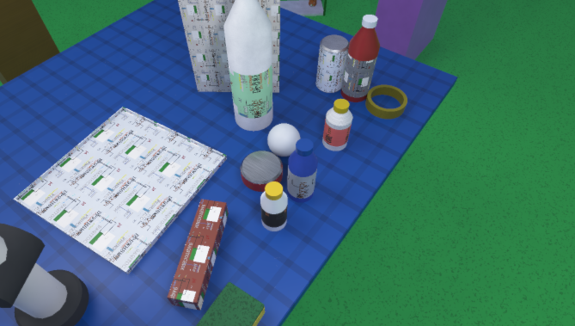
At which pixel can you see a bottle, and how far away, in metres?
[273,206], 0.632 metres

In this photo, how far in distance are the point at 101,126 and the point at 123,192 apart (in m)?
0.20

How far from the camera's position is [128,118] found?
0.86m

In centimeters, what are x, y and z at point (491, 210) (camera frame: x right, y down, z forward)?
(86.2, 20.1, 161.2)

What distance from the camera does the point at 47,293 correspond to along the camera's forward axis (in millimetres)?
523

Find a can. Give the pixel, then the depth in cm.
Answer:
(260, 169), 73.7 cm

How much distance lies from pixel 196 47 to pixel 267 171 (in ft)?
1.09

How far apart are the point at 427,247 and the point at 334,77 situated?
92.0 centimetres

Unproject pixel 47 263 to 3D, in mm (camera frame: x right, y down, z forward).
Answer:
(-426, 178, 639)

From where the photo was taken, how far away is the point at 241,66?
2.351 ft

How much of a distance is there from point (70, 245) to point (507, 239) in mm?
1553

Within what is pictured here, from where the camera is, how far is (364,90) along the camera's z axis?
89.4 cm

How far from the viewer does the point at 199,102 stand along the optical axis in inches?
35.65

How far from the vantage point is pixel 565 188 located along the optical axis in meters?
1.69

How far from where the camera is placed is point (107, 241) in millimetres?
666

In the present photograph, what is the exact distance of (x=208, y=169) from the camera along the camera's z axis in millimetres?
774
